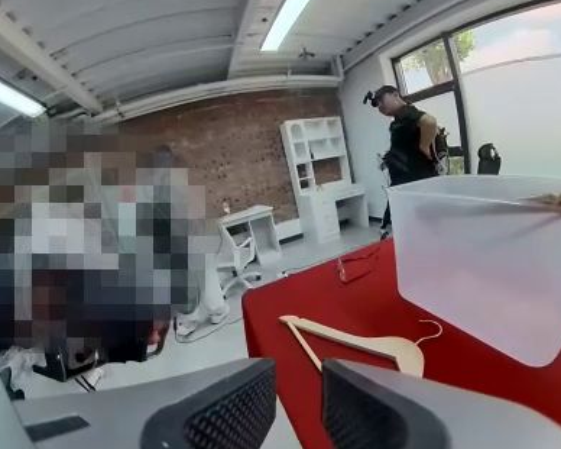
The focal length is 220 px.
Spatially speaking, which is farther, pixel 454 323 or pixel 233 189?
pixel 233 189

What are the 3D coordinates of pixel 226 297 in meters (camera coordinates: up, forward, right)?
(-0.754, 2.212, -0.578)

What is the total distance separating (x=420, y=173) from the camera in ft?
4.387

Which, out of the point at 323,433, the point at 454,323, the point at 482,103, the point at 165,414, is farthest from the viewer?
the point at 482,103

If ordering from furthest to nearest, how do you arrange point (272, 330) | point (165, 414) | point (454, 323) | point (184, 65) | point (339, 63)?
point (339, 63) → point (184, 65) → point (272, 330) → point (454, 323) → point (165, 414)

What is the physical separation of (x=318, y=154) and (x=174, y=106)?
2.241 metres

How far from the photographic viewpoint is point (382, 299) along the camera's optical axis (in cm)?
42.4

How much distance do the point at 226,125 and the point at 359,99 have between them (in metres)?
2.045

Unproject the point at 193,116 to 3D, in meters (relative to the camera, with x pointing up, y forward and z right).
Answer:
(1.545, 2.975, -1.255)

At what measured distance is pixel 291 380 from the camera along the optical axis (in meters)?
0.293

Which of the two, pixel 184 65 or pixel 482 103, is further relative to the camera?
pixel 184 65

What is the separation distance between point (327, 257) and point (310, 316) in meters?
2.270

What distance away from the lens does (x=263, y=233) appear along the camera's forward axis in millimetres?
3038

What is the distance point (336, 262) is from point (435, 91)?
2.907 meters

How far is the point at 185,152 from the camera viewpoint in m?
3.009

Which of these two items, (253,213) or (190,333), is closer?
(190,333)

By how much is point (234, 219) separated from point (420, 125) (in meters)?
2.233

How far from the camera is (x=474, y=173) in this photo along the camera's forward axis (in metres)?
1.991

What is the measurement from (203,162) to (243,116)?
2.979 ft

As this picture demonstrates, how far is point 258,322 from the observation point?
0.464 meters

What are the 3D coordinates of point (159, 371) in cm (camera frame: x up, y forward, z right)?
(-107.5, 136.1, -94.5)

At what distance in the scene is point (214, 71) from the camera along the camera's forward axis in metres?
2.795

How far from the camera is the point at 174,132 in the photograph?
292.7 centimetres
